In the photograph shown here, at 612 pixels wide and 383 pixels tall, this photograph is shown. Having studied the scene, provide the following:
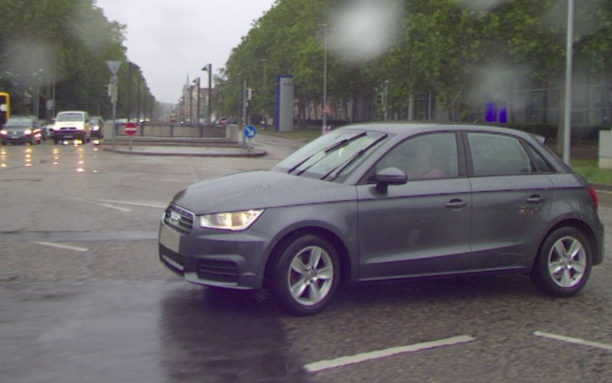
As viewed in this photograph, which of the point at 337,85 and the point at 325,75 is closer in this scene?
the point at 325,75

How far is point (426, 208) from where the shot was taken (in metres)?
5.88

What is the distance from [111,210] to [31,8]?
50.4 m

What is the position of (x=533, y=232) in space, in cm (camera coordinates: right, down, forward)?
(185, 31, 639)

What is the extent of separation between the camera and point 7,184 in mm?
13145

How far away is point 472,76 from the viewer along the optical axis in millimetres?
35826

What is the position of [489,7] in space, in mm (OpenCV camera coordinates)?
(7712, -7519, 31844)

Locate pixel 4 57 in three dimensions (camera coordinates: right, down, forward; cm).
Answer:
(-2518, -1072, 5986)

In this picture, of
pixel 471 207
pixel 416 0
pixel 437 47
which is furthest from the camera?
pixel 416 0

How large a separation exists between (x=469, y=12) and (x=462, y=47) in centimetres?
430

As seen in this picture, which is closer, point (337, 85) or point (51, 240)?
point (51, 240)

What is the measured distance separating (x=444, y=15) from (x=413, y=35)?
567 centimetres

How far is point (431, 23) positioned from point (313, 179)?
35.9 metres

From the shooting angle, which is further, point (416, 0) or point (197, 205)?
point (416, 0)

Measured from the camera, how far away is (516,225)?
634 cm

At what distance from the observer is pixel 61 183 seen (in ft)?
43.8

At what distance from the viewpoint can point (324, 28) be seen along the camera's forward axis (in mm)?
68350

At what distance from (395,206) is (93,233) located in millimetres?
4076

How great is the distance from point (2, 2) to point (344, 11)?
26431 millimetres

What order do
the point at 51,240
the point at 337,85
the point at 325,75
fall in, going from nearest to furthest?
the point at 51,240 → the point at 325,75 → the point at 337,85

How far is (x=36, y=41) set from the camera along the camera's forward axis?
54653 millimetres

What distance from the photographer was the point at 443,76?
35.4 meters

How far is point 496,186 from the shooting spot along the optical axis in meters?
6.16
